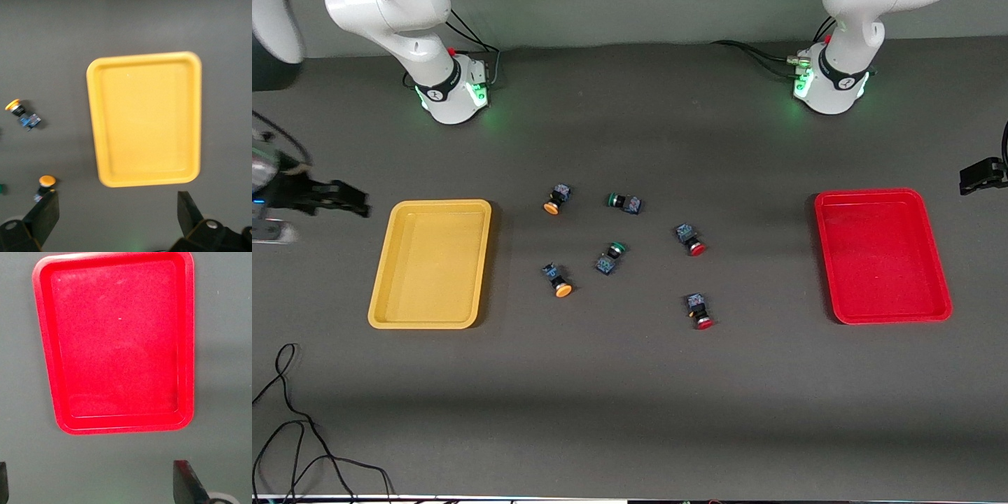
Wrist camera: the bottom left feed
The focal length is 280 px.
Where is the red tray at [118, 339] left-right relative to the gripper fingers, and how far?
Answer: 2.6 centimeters to the right.
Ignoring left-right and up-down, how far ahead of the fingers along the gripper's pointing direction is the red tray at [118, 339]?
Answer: ~36.6 centimeters.
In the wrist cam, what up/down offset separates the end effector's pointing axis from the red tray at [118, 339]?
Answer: 9.1 centimeters up.
